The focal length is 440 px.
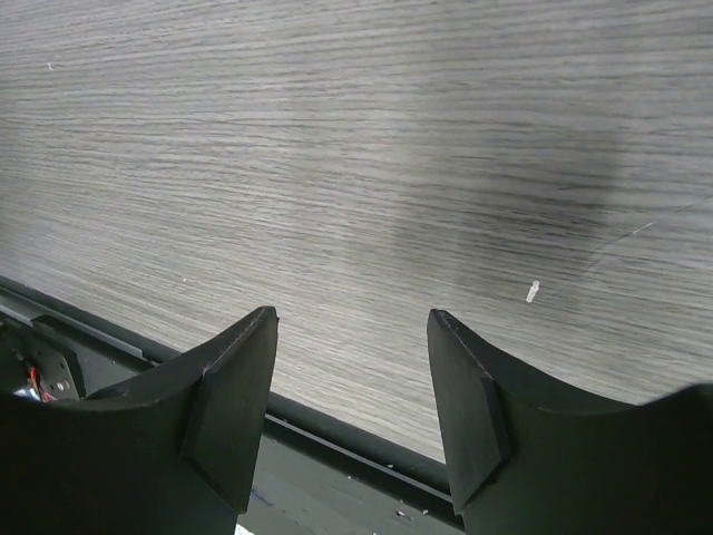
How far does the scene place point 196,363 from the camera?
9.3 cm

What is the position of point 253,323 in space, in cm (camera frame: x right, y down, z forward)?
(-3.0, 1.6, 12.5)

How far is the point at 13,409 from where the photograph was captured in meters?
0.041

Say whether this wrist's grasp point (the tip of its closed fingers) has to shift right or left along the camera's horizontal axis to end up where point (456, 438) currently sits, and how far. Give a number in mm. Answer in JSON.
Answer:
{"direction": "right", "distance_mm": 27}

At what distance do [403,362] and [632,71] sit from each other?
0.131m

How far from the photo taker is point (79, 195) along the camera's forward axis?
0.921 ft

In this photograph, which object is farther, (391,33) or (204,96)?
(204,96)

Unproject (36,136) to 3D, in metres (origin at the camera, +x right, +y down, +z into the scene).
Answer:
(-0.211, -0.085, 0.283)

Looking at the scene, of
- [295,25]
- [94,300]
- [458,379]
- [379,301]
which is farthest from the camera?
[94,300]

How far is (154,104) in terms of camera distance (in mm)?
213

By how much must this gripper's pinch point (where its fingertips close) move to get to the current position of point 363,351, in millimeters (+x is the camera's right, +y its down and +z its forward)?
(5, 21, 50)

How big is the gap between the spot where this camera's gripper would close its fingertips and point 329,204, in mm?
54

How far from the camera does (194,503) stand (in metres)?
0.078

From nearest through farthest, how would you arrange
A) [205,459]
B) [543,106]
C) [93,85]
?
[205,459]
[543,106]
[93,85]

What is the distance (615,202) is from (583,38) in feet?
0.151

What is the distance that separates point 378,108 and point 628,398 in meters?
0.130

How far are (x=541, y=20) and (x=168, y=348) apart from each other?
0.283 m

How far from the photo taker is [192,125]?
204mm

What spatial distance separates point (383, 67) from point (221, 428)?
122 mm

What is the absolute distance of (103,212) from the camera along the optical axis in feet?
0.897

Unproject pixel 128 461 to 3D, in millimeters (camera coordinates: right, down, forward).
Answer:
(-30, 26, 57)

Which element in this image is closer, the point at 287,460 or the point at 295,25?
the point at 295,25

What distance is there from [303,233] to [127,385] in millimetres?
119

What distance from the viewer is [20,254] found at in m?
0.365

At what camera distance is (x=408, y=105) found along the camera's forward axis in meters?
0.148

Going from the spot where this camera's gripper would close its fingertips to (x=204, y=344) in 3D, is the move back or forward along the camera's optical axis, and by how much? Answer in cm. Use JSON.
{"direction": "back", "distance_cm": 4.2}

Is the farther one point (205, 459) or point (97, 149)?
point (97, 149)
